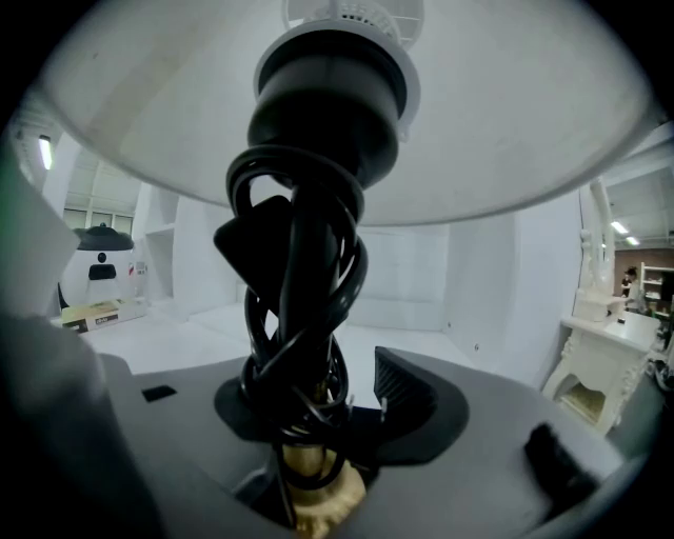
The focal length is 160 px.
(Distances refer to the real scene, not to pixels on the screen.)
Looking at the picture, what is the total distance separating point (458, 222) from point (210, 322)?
27.98 inches

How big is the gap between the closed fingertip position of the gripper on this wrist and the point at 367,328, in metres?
0.350

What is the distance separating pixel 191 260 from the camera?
342 mm

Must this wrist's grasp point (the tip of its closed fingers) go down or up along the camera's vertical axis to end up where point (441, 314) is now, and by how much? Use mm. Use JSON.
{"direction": "down", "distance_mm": 82}

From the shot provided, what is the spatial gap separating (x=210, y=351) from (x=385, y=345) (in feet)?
1.193

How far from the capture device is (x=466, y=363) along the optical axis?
24.3 cm

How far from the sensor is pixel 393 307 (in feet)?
1.434

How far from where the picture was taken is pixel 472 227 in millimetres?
301

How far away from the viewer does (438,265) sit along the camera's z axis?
0.425 metres

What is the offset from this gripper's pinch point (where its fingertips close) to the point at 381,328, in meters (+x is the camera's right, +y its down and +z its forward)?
(0.131, 0.120, 0.323)

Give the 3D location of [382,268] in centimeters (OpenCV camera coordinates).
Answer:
(13.0, 0.2, 45.3)

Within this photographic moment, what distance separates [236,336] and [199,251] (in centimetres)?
26.9

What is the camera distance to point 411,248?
0.438m

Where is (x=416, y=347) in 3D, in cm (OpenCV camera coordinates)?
(17.9, 18.3, 32.1)

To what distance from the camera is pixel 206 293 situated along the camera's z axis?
1.308ft

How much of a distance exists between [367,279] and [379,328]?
5.80 inches

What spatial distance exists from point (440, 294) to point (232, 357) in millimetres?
538

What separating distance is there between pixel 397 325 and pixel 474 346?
0.212m

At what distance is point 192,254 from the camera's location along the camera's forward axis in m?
0.343

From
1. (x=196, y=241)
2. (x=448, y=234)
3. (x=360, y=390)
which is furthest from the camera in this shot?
(x=448, y=234)

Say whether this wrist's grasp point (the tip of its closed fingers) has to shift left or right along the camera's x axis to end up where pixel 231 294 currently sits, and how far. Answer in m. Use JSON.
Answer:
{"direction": "left", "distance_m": 0.375}

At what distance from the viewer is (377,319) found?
17.38 inches

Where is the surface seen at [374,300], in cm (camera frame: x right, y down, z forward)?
(10.4, 9.3, 44.7)

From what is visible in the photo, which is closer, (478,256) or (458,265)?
(478,256)

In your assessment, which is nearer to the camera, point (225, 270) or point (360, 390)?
point (360, 390)

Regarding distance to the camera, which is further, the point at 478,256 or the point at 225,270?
the point at 225,270

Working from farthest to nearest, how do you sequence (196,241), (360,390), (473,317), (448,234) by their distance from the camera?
(448,234) → (196,241) → (473,317) → (360,390)
